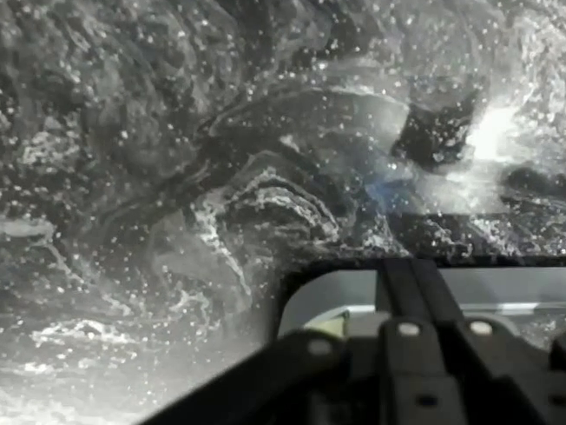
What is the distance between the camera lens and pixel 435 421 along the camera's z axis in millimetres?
92

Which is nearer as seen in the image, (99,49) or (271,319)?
(99,49)

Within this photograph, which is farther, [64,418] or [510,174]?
[64,418]

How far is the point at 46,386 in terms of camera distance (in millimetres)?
280

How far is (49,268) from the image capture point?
23.7cm

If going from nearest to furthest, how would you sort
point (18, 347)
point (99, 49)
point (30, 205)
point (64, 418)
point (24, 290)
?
point (99, 49) < point (30, 205) < point (24, 290) < point (18, 347) < point (64, 418)

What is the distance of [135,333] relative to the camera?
0.263 m

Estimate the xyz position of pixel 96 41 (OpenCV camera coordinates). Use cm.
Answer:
(-5.3, -4.9, 18.4)

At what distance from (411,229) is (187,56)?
0.103 meters

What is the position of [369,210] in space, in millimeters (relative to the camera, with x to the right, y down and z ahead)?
(31, -1, 229)

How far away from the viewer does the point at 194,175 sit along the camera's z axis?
0.706 ft

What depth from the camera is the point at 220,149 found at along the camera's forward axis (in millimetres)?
209

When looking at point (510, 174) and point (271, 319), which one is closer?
point (510, 174)

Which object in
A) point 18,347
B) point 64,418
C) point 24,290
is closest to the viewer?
point 24,290

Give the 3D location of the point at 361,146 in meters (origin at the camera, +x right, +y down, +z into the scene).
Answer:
(0.026, -0.022, 0.211)

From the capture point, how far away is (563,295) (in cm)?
22.9

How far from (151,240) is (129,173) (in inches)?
1.18

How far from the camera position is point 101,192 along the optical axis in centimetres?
21.7

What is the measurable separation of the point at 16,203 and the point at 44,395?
0.109 metres

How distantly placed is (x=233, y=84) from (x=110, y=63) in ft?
0.119

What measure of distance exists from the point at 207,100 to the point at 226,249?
61mm

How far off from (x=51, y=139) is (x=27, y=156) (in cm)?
1.1

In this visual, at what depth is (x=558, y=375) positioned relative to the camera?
10.3 cm
